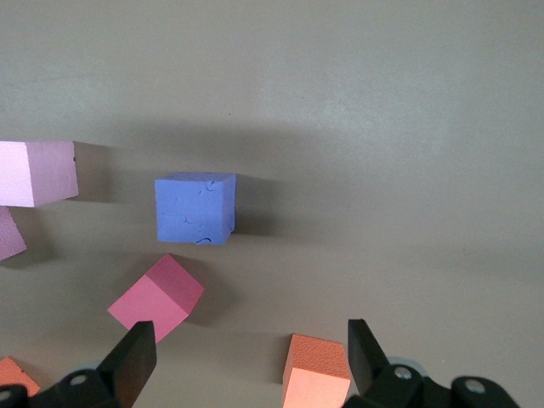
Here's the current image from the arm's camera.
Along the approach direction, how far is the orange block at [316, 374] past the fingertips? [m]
0.148
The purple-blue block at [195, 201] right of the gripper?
no
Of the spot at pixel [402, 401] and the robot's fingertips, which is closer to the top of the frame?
the robot's fingertips
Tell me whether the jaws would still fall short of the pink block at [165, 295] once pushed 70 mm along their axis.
yes
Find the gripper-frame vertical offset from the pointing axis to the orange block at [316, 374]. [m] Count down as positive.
0.127
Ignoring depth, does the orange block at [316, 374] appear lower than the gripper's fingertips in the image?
yes
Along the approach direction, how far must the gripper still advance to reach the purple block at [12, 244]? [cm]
20.4
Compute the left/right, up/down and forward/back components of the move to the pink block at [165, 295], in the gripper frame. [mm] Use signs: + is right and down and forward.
(-93, 46, 152)
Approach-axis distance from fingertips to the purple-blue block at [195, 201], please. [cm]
13.8
